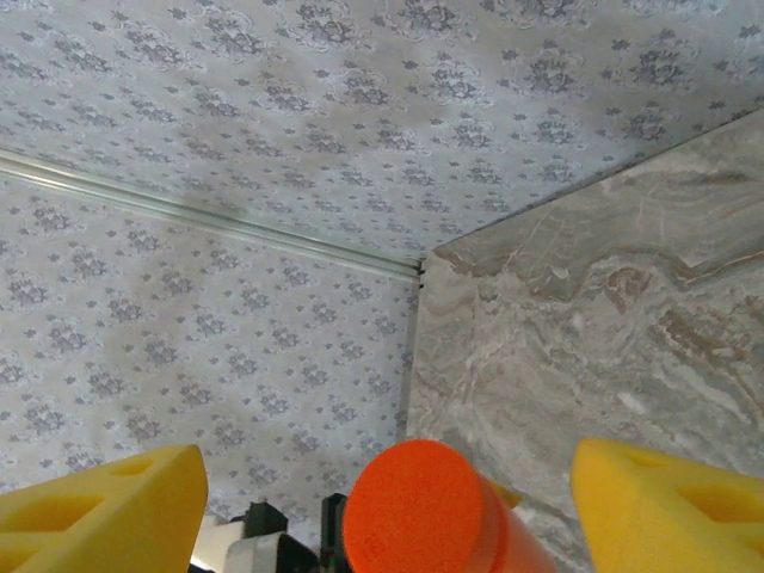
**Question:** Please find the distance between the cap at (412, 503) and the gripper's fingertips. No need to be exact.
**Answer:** 7 cm

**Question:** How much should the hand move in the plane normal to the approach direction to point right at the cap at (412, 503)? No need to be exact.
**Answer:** 1 cm right and 6 cm down

